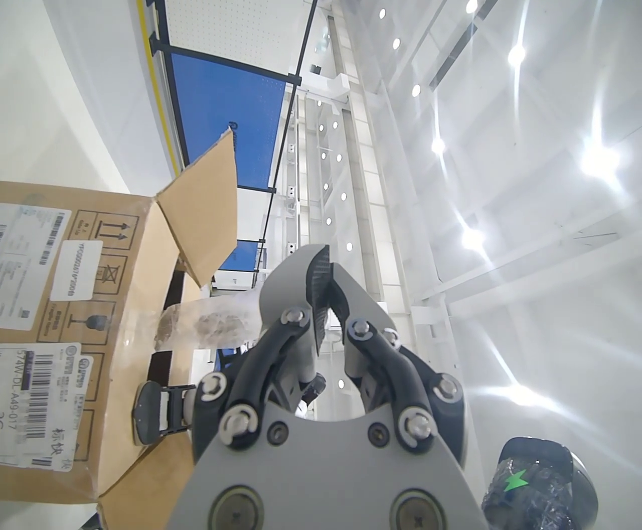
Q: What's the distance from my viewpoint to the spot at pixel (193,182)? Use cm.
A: 25.4 cm
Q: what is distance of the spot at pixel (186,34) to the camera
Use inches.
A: 63.9 in
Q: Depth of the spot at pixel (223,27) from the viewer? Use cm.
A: 161.6 cm
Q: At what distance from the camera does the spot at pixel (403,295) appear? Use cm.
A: 511.6 cm
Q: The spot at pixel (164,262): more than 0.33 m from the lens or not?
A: no
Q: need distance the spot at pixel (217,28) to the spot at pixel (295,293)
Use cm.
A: 242.5 cm
